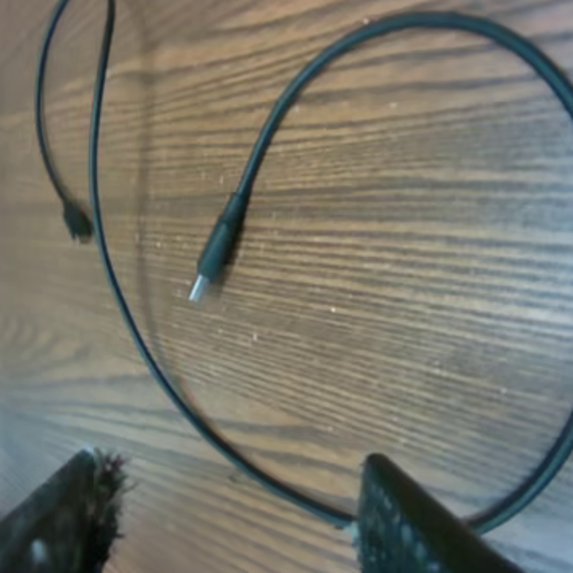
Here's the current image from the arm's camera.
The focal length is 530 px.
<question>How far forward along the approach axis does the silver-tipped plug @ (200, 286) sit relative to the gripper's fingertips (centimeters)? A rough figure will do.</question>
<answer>13 cm</answer>
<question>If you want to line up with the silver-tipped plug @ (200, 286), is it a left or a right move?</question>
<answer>left</answer>
